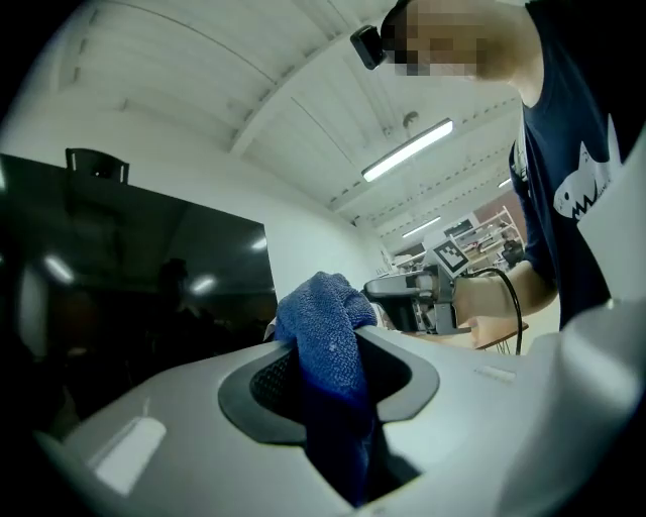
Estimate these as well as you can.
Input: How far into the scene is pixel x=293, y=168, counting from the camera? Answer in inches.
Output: Approximately 65.1 in.
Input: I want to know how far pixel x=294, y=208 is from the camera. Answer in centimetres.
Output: Its depth is about 161.4 cm.
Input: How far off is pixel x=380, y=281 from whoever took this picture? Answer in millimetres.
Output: About 227 mm from the camera.
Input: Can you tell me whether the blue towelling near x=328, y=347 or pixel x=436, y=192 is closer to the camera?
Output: The blue towelling near x=328, y=347.
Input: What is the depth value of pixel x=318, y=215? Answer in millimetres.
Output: Its depth is about 2020 mm.
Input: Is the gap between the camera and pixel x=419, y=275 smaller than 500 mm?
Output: Yes.
